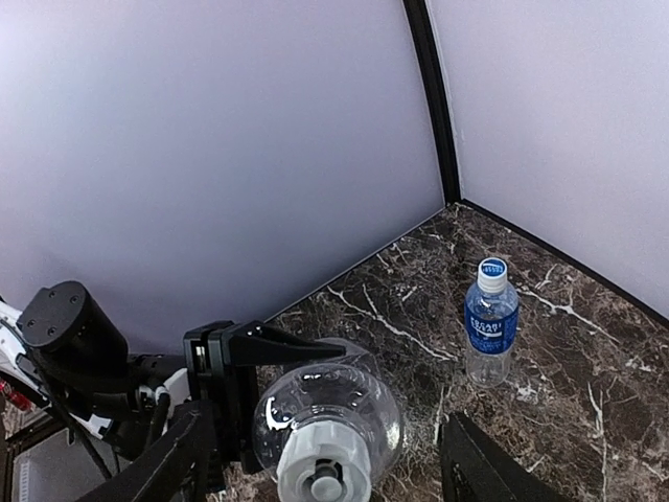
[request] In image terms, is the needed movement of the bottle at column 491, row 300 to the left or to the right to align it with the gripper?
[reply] Left.
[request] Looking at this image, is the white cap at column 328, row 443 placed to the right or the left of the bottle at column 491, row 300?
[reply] Left.
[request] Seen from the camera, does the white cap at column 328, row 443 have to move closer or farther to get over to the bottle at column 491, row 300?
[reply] Farther.
